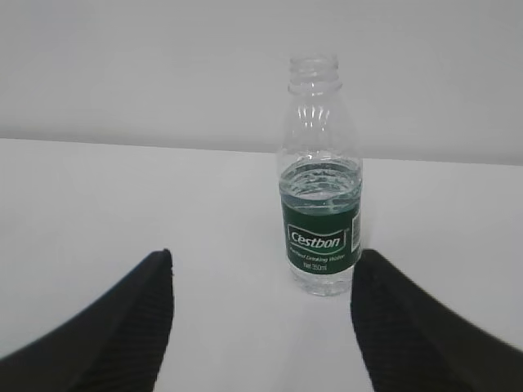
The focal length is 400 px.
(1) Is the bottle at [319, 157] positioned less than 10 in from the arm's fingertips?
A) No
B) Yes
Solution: B) Yes
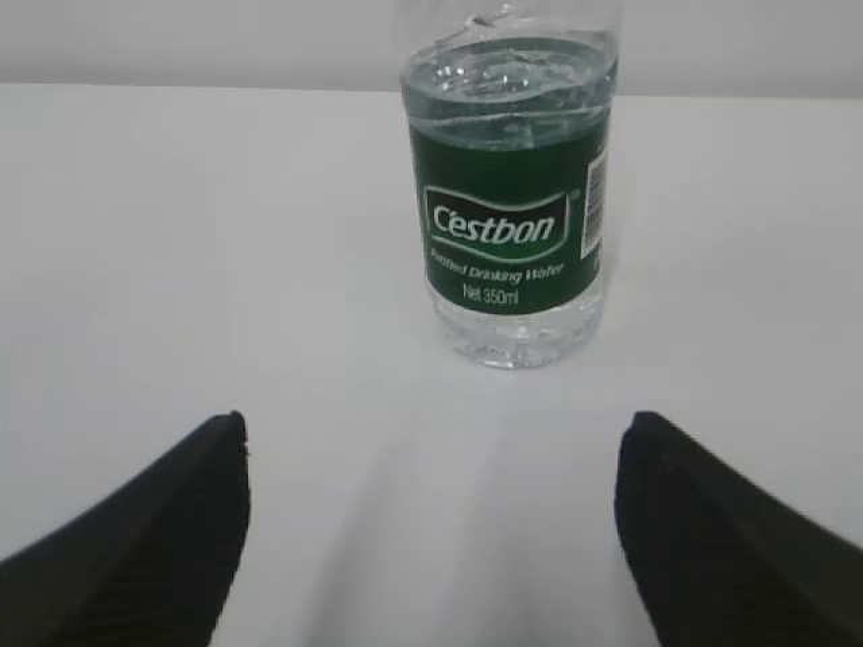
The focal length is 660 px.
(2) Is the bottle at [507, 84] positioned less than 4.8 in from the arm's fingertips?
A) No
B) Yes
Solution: B) Yes
